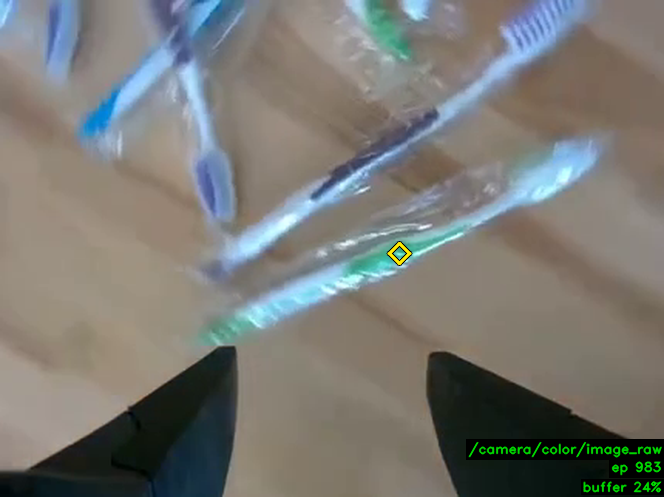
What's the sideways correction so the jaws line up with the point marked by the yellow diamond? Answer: 38 mm to the right.
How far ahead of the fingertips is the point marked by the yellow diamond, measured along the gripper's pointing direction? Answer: About 116 mm.
